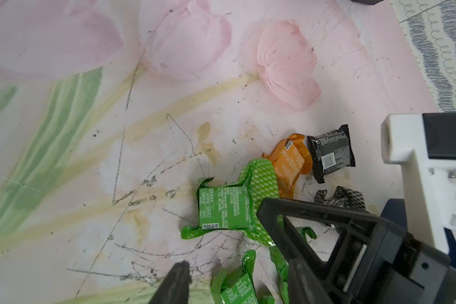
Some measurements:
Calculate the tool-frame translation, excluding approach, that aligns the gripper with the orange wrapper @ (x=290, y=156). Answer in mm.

Move 55 mm to the right and 55 mm down.

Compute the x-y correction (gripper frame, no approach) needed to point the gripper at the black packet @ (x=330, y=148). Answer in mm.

The sideways and vertical offset from the gripper's axis to the black packet @ (x=330, y=148) is 114 mm to the right and 70 mm down.

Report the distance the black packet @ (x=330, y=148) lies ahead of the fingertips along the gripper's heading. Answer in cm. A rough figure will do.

It's 21 cm.

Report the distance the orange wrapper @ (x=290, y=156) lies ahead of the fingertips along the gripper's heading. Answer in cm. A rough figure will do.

Approximately 17 cm.

